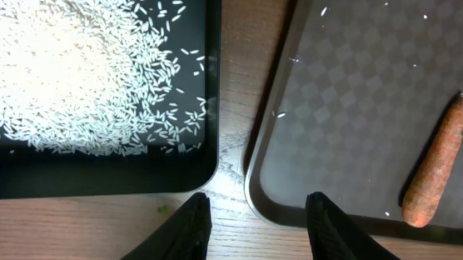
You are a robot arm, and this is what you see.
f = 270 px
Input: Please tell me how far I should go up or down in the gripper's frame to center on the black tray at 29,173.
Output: Down: 5.4 centimeters.
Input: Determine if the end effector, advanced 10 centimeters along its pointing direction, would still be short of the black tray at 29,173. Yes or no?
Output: No.
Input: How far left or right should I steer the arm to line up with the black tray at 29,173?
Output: Left: 16.2 centimeters.
